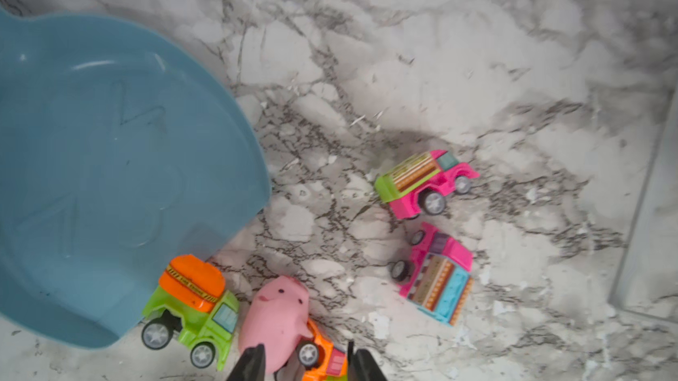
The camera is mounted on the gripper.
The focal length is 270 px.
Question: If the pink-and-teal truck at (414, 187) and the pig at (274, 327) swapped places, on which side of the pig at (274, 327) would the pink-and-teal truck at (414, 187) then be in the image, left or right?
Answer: left

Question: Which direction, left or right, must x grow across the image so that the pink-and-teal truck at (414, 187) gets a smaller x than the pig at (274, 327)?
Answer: left

